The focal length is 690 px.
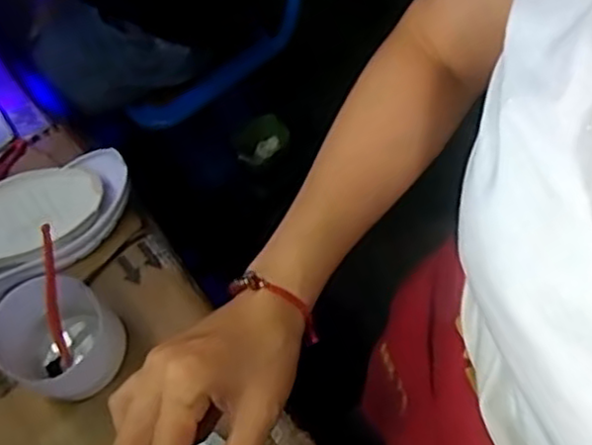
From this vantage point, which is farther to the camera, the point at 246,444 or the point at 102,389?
the point at 102,389

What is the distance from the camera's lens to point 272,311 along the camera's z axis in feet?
1.241

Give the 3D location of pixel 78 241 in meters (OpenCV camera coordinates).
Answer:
(-0.217, 0.018, 0.695)

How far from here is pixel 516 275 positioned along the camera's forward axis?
0.865 feet

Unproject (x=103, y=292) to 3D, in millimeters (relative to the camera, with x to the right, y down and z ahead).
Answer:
(-190, 67, 691)

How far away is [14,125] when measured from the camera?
2.720ft

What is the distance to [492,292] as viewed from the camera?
277 millimetres

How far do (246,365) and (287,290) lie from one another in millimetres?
50

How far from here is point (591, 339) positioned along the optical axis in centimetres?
24.3

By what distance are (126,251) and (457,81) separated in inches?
16.31

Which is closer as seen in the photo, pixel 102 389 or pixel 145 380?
pixel 145 380

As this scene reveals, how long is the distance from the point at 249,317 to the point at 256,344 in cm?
1.7

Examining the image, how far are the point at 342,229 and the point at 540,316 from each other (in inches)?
6.82

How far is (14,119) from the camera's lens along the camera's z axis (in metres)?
0.828

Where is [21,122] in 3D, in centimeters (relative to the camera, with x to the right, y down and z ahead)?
(-33.2, -12.3, 83.2)

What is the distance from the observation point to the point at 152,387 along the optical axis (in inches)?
14.13

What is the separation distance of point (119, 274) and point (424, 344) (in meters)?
0.343

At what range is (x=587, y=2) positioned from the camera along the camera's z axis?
237 mm

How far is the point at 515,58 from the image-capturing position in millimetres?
270

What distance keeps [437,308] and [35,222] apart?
0.421 m
